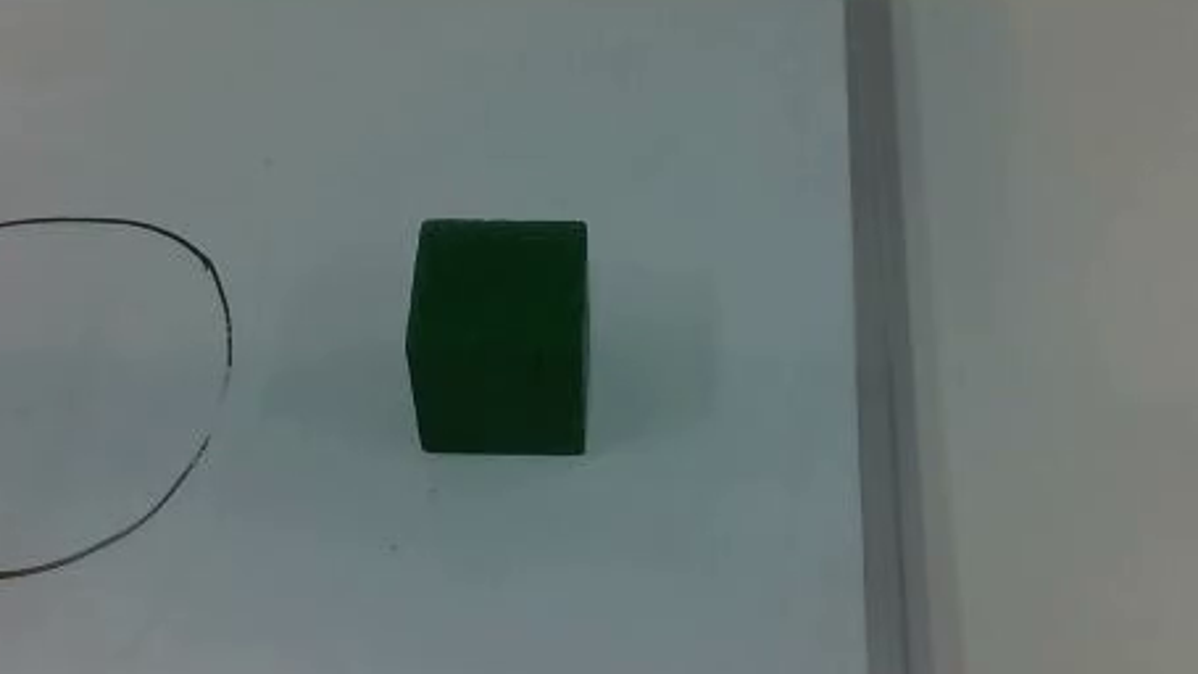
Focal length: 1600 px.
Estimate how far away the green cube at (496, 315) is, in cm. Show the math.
Actual size ≈ 6.7 cm
Edges: (496, 222), (496, 454)
Size in pixels = 454 − 222 = 232 px
Distance = focal length × actual size ÷ size in pixels = 1600 × 6.7 ÷ 232 = 46.2 cm
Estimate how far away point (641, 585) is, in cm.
43.7
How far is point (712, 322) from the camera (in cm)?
49.7
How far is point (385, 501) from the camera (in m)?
0.461
